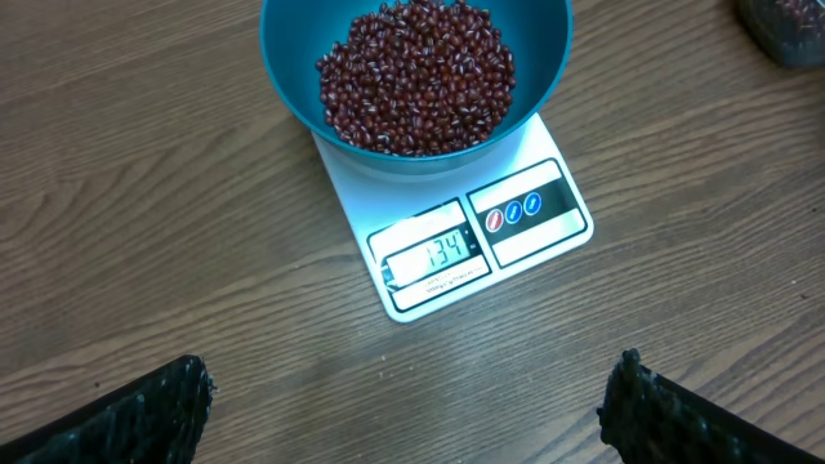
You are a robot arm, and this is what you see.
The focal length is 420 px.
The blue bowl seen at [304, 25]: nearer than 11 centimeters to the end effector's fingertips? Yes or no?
no
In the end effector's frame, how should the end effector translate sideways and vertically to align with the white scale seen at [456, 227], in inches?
The sideways and vertical offset from the gripper's axis to the white scale seen at [456, 227] is 1.1 inches to the right and 1.9 inches down.
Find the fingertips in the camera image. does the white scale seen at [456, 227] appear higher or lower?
The white scale seen at [456, 227] is higher in the camera image.
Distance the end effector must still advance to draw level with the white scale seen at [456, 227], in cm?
Projected onto the approach axis, the distance from the fingertips to the white scale seen at [456, 227] comes to 18.4 centimeters.
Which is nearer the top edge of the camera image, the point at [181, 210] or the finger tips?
The point at [181, 210] is nearer the top of the camera image than the finger tips.
